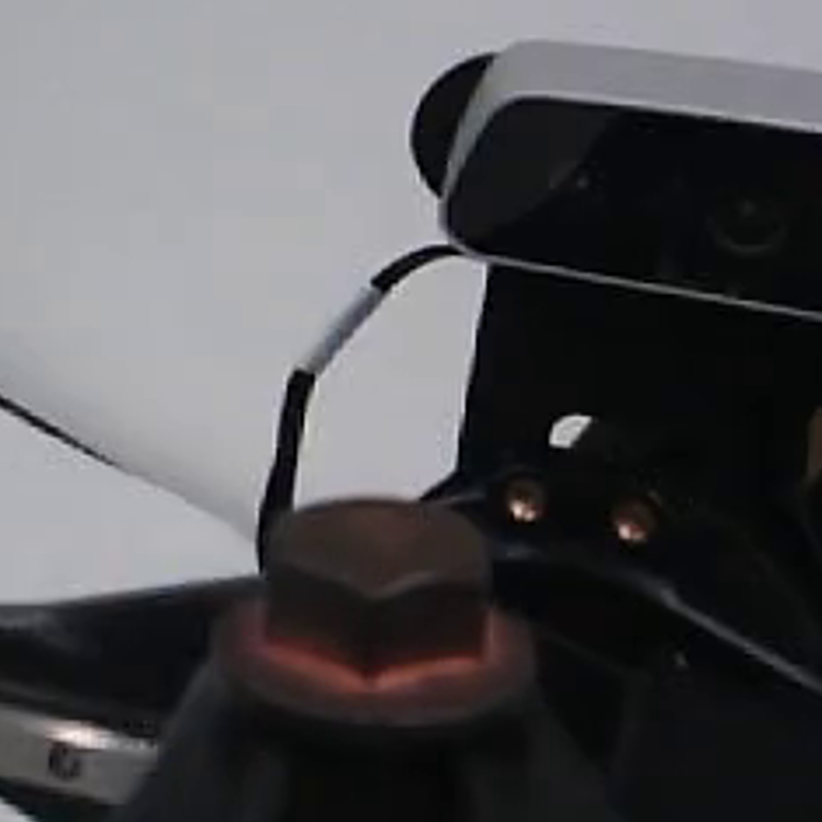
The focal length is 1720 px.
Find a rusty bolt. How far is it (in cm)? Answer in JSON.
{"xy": [376, 585], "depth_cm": 10.1}
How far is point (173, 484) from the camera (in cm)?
82.6
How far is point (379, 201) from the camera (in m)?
0.760
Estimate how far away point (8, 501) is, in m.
0.754
